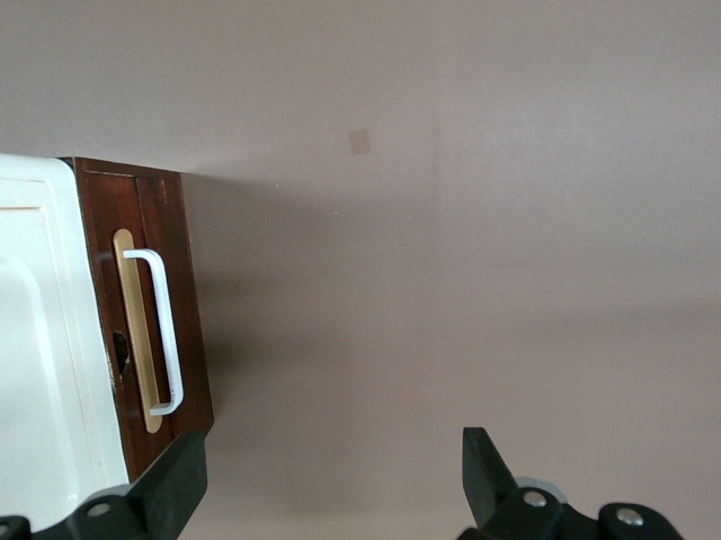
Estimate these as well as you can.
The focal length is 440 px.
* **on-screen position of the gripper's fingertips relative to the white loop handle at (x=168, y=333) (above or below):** below
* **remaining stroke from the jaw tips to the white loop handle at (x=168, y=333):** 28 cm
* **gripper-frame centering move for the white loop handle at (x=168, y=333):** 19 cm left and 5 cm down
